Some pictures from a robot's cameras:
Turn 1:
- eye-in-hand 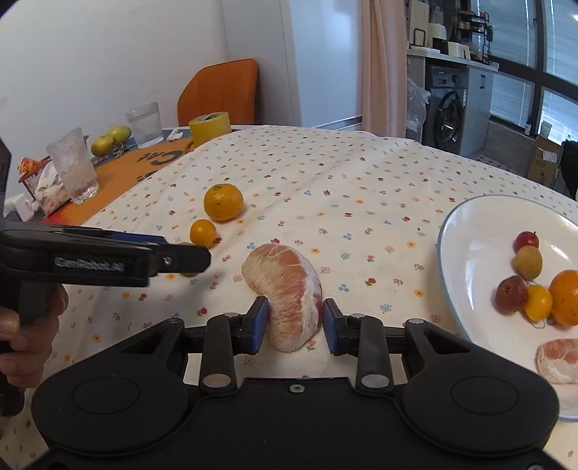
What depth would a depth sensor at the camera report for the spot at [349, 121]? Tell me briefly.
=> Approximately 105.7 cm.
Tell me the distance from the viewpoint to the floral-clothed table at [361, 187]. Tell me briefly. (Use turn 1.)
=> Depth: 29.4 cm.
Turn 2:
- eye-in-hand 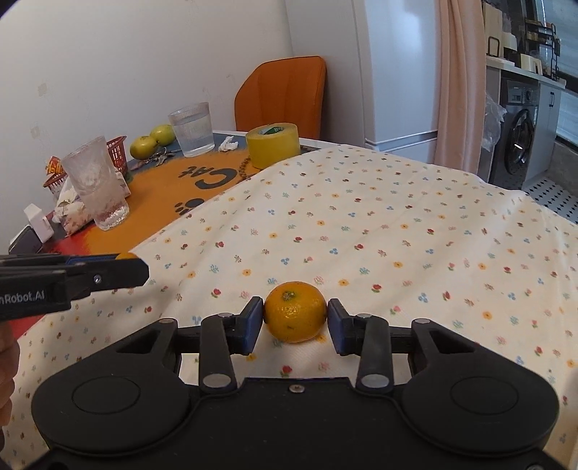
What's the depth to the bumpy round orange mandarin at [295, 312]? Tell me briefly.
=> Maybe 13.2 cm.
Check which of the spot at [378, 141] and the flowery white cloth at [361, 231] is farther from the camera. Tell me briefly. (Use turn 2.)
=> The spot at [378, 141] is further.
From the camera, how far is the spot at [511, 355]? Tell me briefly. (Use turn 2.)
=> It's about 12.4 cm away.
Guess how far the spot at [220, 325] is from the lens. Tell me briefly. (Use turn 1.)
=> It's 8.8 cm away.
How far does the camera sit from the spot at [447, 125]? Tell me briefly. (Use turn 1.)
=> It's 146.3 cm away.
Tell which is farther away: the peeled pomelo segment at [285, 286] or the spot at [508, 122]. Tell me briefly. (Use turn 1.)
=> Probably the spot at [508, 122].
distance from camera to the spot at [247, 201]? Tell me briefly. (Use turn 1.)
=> 29.0 cm, roughly.
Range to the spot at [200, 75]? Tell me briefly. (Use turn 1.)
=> The depth is 104.5 cm.
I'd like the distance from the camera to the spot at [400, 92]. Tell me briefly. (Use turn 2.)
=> Maybe 74.4 cm.
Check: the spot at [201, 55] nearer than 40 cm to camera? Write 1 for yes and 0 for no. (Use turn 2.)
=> 0
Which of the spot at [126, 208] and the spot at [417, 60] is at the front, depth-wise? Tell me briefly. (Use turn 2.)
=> The spot at [126, 208] is nearer.
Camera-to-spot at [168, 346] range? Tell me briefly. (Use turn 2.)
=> Somewhere near 7.0 cm.
